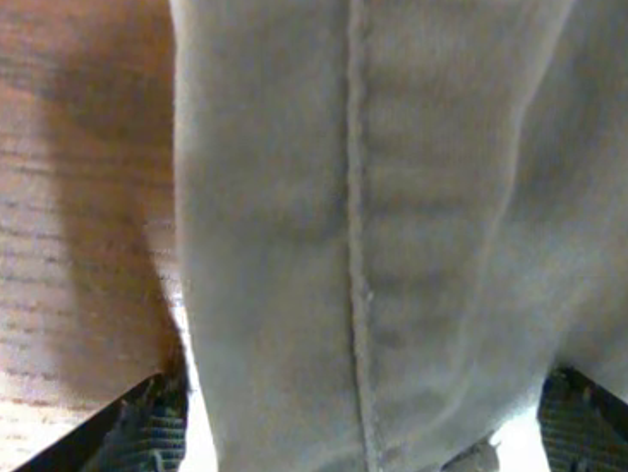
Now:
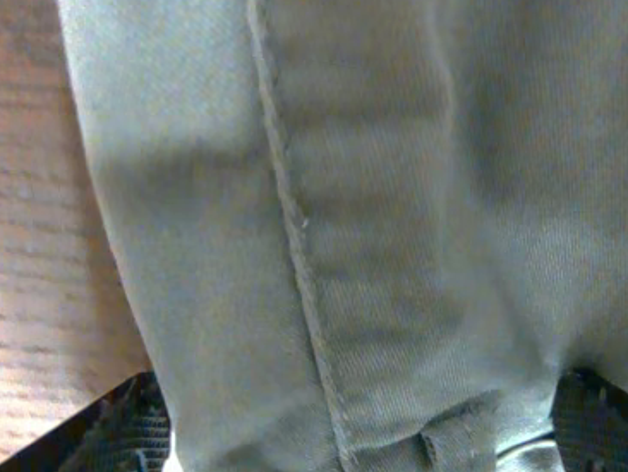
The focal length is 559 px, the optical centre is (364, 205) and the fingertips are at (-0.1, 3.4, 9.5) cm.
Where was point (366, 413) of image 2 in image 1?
[398, 466]
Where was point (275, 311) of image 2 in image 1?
[330, 376]
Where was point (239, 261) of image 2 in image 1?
[302, 326]
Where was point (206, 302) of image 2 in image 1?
[265, 362]
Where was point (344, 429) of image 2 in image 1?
out of view
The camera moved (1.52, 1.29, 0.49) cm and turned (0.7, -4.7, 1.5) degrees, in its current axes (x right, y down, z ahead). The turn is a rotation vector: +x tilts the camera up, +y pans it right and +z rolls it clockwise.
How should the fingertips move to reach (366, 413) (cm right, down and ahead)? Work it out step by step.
Match in image 1: (398, 466)
Lens distortion: small
Corrected for the turn = (398, 466) rotated by (-0.7, 4.7, -1.5) degrees = (452, 475)
Disparity in x = 452 − 366 = 86 px
Pixels from centre = 452 − 364 = 88 px
Depth = (focal length × move right − pixels from centre × move ahead) / disparity = (559 × 1.52 − 88 × 0.49) / 86 = (849.68 − 43.12) / 86 = 806.56 / 86 = 9.4 cm
Right of the camera = (x − centre x) × depth / focal length = (366 − 364) × 9.4 / 559 = 0.0 cm
Down from the camera = (y − centre y) × depth / focal length = (413 − 205) × 9.4 / 559 = 3.5 cm
Offset = (right, down, depth) − fingertips = (0.0, 3.5, 9.4) − (-0.1, 3.4, 9.5) = (0.1, 0.1, -0.1) cm
Would closing now pinch that exact spot? yes
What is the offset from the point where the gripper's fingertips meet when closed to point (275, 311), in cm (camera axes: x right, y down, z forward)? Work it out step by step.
Match in image 1: (330, 376)
Lens distortion: small
Corrected for the turn = (330, 376) rotated by (-0.7, 4.7, -1.5) degrees = (380, 384)
Disparity in x = 380 − 275 = 105 px
Pixels from centre = 380 − 364 = 16 px
Depth = (focal length × move right − pixels from centre × move ahead) / disparity = (559 × 1.52 − 16 × 0.49) / 105 = (849.68 − 7.84) / 105 = 841.84 / 105 = 8.0 cm
Right of the camera = (x − centre x) × depth / focal length = (275 − 364) × 8.0 / 559 = -1.3 cm
Down from the camera = (y − centre y) × depth / focal length = (311 − 205) × 8.0 / 559 = 1.5 cm
Offset = (right, down, depth) − fingertips = (-1.3, 1.5, 8.0) − (-0.1, 3.4, 9.5) = (-1.2, -1.9, -1.5) cm
Would closing now pinch that exact spot? no
